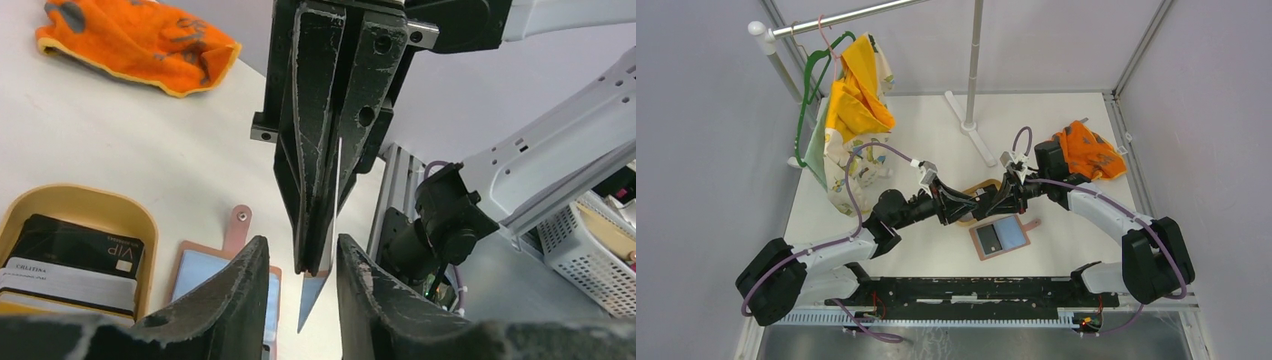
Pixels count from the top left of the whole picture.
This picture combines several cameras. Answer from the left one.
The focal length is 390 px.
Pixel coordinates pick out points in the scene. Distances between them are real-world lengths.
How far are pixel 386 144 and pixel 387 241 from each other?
291 millimetres

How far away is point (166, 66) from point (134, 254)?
0.280 metres

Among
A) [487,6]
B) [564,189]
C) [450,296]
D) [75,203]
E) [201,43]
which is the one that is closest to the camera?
[487,6]

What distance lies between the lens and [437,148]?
29.91 inches

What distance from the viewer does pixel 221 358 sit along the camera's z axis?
0.062 meters

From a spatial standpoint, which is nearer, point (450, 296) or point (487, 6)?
point (487, 6)

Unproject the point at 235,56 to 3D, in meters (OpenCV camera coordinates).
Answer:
(-0.120, -0.176, 0.565)

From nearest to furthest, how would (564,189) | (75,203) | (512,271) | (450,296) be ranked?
(75,203)
(450,296)
(512,271)
(564,189)

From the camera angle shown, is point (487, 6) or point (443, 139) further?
point (443, 139)

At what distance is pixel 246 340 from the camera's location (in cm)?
8.6

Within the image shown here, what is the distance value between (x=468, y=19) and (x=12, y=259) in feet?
1.113

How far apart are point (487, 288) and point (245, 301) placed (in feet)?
1.964

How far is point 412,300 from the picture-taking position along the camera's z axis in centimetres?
8.4

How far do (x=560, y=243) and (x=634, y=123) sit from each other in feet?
1.505

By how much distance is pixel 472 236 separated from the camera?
1.362 ft

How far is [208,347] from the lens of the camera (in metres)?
0.054

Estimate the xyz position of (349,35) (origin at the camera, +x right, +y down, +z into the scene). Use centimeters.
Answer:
(1.4, -6.6, 18.2)

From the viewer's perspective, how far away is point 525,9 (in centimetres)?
26.1

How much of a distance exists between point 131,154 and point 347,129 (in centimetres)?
29.9

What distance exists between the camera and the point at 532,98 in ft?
2.187

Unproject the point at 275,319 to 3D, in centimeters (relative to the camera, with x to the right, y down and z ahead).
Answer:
(-3.9, 12.8, 35.6)

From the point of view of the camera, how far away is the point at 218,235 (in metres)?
0.395

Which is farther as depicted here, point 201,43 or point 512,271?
point 512,271
